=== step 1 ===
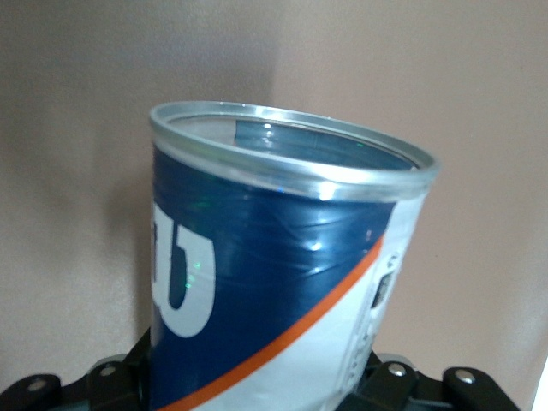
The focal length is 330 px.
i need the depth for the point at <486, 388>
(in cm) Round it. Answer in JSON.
{"estimate_cm": 10}
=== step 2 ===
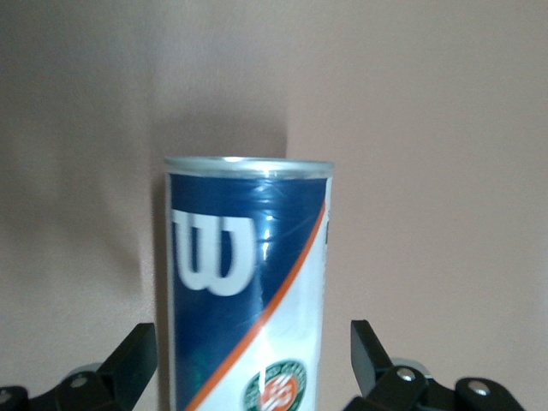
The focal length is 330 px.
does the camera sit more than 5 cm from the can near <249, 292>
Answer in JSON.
{"estimate": true}
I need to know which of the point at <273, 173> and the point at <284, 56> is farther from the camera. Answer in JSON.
{"estimate": "point at <284, 56>"}
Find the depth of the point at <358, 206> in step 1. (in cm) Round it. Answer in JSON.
{"estimate_cm": 9}
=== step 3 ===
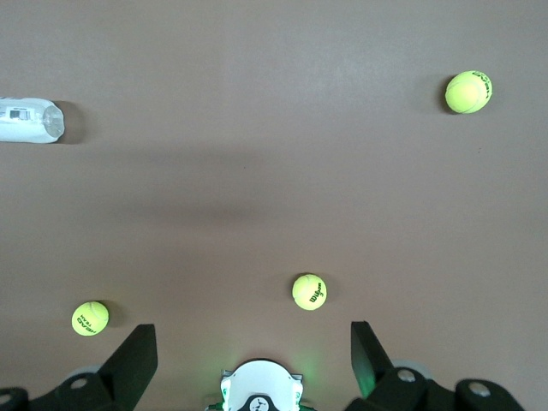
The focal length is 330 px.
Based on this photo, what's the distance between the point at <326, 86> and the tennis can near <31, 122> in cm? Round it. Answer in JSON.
{"estimate_cm": 49}
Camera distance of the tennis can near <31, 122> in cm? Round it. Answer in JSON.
{"estimate_cm": 53}
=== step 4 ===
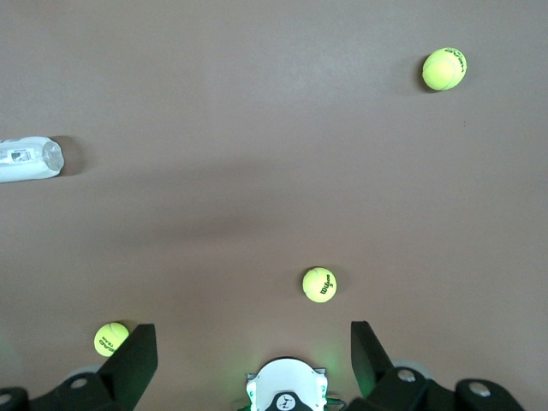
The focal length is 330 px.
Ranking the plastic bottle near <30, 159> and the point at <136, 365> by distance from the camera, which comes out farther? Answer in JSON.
{"estimate": "plastic bottle near <30, 159>"}
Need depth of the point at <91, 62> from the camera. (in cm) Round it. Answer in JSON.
{"estimate_cm": 58}
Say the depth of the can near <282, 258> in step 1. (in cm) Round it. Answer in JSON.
{"estimate_cm": 8}
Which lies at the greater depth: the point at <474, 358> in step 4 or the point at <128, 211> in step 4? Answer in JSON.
{"estimate": "point at <474, 358> in step 4"}
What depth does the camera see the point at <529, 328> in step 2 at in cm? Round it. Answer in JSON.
{"estimate_cm": 29}
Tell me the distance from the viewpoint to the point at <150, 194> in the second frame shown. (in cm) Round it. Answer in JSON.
{"estimate_cm": 17}
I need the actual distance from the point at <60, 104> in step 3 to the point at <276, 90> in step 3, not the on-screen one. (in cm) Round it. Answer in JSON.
{"estimate_cm": 39}
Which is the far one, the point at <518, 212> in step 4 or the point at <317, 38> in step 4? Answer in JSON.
{"estimate": "point at <518, 212> in step 4"}
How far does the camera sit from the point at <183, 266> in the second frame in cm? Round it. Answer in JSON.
{"estimate_cm": 12}
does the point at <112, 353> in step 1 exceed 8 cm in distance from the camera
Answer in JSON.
{"estimate": true}
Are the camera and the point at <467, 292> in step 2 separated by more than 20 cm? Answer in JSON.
{"estimate": true}
